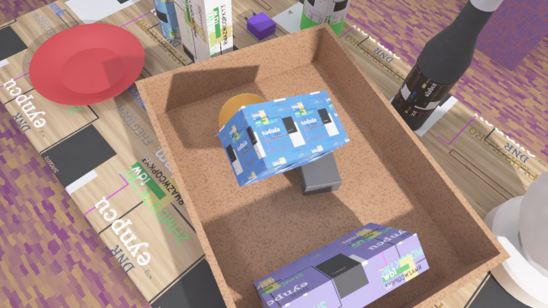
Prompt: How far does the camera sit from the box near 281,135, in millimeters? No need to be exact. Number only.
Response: 373

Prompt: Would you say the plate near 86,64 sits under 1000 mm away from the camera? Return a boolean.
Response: true

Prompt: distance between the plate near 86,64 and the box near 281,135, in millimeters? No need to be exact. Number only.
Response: 385

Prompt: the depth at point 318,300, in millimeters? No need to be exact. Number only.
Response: 337

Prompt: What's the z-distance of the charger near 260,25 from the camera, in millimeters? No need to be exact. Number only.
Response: 612

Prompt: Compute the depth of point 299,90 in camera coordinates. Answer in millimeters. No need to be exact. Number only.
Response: 574

